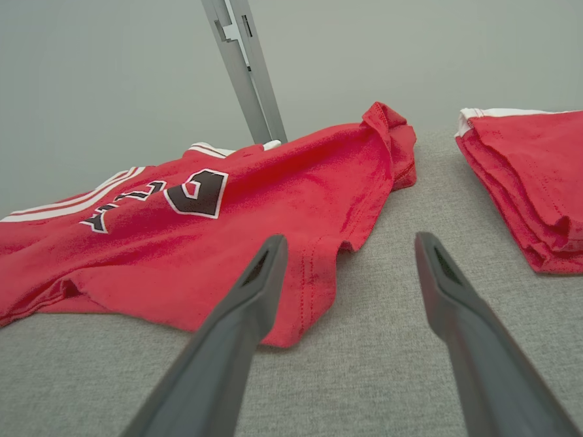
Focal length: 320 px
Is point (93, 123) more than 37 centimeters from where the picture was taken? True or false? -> true
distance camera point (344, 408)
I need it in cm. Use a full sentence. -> Point (344, 408) sits 15.2 centimeters from the camera.
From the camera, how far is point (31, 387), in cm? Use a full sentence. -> The depth of point (31, 387) is 21.4 centimeters.
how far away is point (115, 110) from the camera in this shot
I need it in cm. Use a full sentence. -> From the lens, point (115, 110) is about 74.3 centimeters away.
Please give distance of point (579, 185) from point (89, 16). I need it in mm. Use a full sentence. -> Point (579, 185) and point (89, 16) sit about 803 millimeters from each other.
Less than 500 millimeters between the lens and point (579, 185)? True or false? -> true
